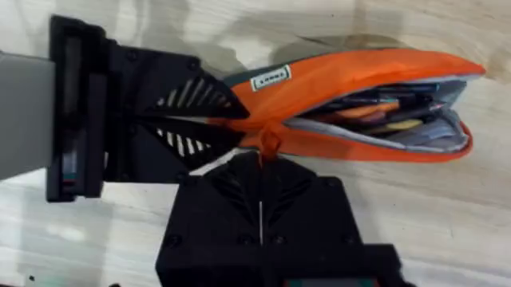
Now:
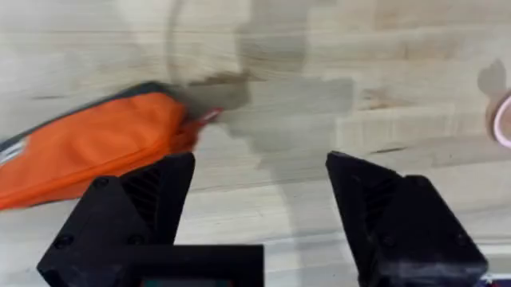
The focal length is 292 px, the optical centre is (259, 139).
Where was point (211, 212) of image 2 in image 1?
[404, 214]
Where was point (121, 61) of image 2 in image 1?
[403, 25]
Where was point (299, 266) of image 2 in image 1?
out of view
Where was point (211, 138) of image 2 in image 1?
hidden
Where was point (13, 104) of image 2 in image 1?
[275, 37]
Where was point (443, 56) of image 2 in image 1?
out of view
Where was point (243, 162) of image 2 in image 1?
[464, 169]
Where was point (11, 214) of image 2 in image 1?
hidden
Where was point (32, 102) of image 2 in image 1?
[294, 40]
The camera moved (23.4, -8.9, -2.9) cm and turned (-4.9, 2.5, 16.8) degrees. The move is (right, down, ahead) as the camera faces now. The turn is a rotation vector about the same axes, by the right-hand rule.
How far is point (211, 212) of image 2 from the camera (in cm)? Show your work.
Match in image 1: (404, 214)
Lens distortion: small
With the camera's turn undone = (404, 214) rotated by (4.9, -2.5, -16.8) degrees = (398, 145)
Parallax in x = 398 − 211 = 187 px
Pixels from centre = 398 − 259 = 139 px
Depth = (focal length × move right − pixels from centre × move ahead) ÷ parallax = (292 × 23.4 − 139 × (-2.9)) ÷ 187 = (6832.8 − (-403.1)) ÷ 187 = 7235.9 ÷ 187 = 38.7 cm
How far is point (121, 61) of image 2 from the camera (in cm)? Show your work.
Match in image 1: (403, 25)
Lens distortion: small
With the camera's turn undone = (403, 25) rotated by (4.9, -2.5, -16.8) degrees = (350, -39)
Parallax in x = 350 − 121 = 229 px
Pixels from centre = 350 − 259 = 91 px
Depth = (focal length × move right − pixels from centre × move ahead) ÷ parallax = (292 × 23.4 − 91 × (-2.9)) ÷ 229 = (6832.8 − (-263.9)) ÷ 229 = 7096.7 ÷ 229 = 31.0 cm
